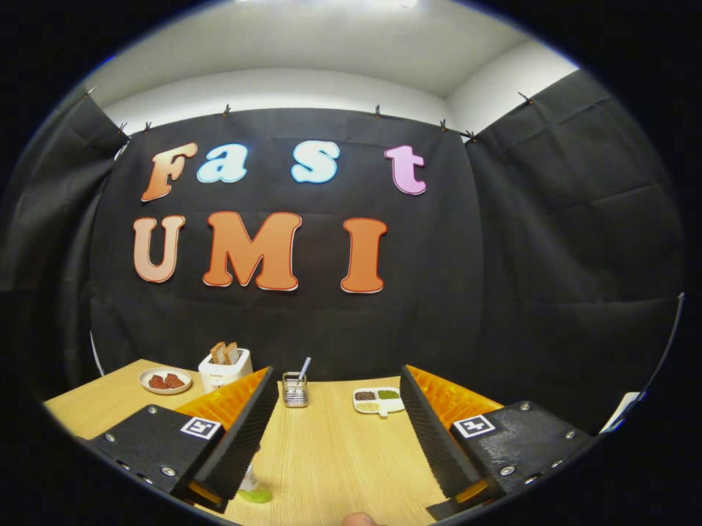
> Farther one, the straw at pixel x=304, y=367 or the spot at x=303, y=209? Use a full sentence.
Comparing the spot at x=303, y=209 and the straw at pixel x=304, y=367, the more distant object is the spot at x=303, y=209.
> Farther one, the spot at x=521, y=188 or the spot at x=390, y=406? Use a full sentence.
Comparing the spot at x=390, y=406 and the spot at x=521, y=188, the more distant object is the spot at x=521, y=188.
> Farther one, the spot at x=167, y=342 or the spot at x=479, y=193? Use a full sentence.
Comparing the spot at x=479, y=193 and the spot at x=167, y=342, the more distant object is the spot at x=479, y=193.
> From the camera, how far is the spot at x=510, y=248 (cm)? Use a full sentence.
The distance between the lens and the spot at x=510, y=248 is 81.7 cm.
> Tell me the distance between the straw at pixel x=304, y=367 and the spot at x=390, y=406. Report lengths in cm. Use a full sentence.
The spot at x=390, y=406 lies at a distance from the straw at pixel x=304, y=367 of about 28.4 cm.
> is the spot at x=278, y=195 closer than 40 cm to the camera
No
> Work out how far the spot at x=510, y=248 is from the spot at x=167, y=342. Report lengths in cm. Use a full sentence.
The straight-line distance between the spot at x=510, y=248 and the spot at x=167, y=342 is 144.9 cm.
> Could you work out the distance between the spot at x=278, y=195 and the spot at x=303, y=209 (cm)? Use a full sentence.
The vector from the spot at x=278, y=195 to the spot at x=303, y=209 has a length of 11.7 cm.
